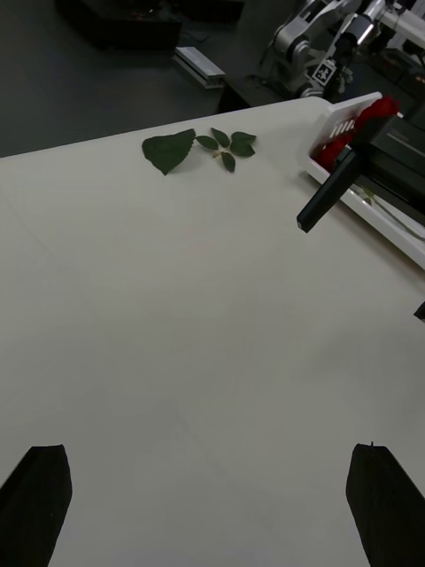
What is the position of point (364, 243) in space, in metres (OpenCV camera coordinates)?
(0.271, -0.071, 0.608)

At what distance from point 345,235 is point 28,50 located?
2340 millimetres

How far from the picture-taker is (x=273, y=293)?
46.7 centimetres

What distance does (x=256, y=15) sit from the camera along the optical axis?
12.398 ft

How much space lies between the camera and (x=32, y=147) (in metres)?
1.600

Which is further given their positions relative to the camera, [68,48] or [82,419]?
[68,48]

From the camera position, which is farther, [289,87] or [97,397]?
[289,87]

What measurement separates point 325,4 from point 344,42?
0.256 metres

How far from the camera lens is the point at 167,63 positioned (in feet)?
8.229

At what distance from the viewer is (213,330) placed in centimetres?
40.3

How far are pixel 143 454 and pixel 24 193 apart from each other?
33.9cm

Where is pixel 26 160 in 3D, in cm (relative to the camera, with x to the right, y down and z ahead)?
(-24.8, -16.6, 46.3)

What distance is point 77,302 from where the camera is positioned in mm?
368

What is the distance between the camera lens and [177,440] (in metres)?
0.320

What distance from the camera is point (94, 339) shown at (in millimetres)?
351

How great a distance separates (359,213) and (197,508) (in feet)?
1.731

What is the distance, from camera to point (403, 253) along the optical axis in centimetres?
63.1

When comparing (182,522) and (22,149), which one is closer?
(182,522)

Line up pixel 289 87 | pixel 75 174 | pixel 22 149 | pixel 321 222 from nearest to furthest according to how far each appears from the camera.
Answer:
pixel 75 174
pixel 321 222
pixel 22 149
pixel 289 87

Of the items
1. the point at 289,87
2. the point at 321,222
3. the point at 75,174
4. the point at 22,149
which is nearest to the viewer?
the point at 75,174

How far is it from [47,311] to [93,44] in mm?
2616

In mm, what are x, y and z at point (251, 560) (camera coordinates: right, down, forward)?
(34, 229, 284)
